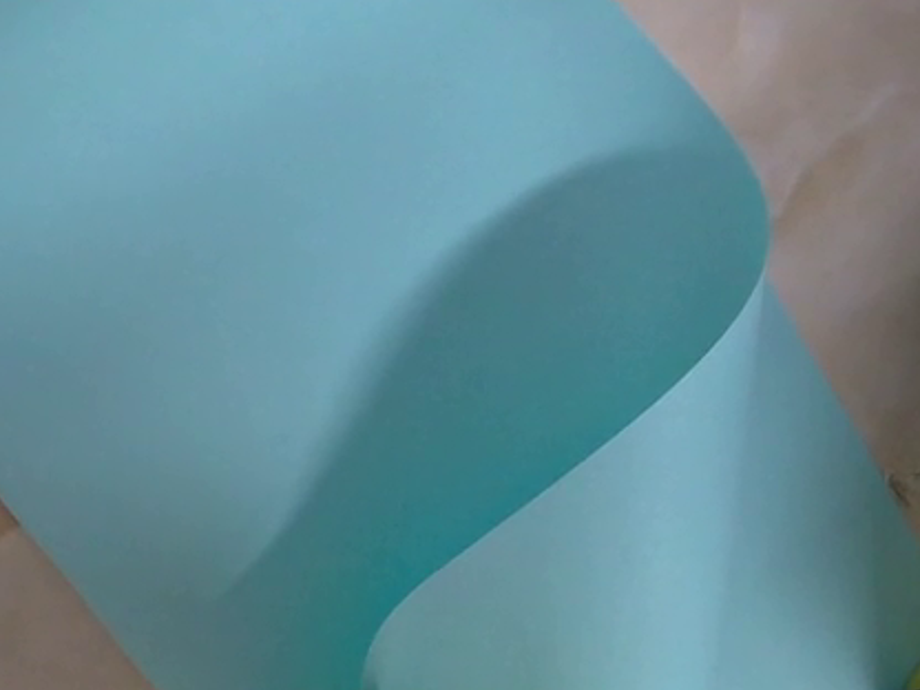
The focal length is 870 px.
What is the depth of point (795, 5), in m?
0.12
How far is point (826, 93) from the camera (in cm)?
12.1
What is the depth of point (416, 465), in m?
0.11
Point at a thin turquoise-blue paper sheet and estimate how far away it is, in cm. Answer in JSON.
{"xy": [315, 259], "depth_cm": 10.7}
